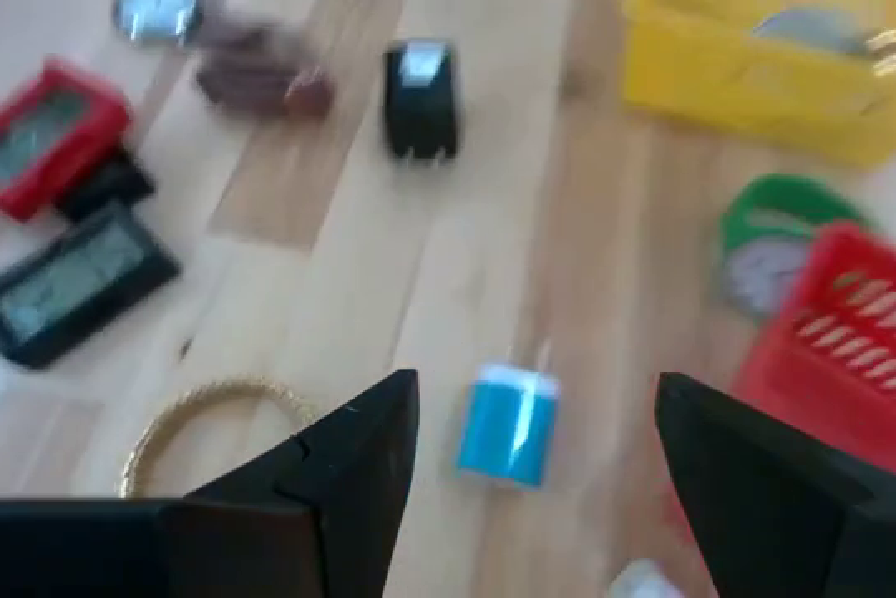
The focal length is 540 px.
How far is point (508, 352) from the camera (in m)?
0.21
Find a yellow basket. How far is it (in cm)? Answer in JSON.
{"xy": [777, 90], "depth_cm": 22.6}
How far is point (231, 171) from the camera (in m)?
0.23
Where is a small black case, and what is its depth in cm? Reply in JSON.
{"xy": [418, 85], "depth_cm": 21.7}
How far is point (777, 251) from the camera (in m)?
0.20
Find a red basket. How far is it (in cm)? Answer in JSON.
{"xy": [880, 366], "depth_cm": 19.9}
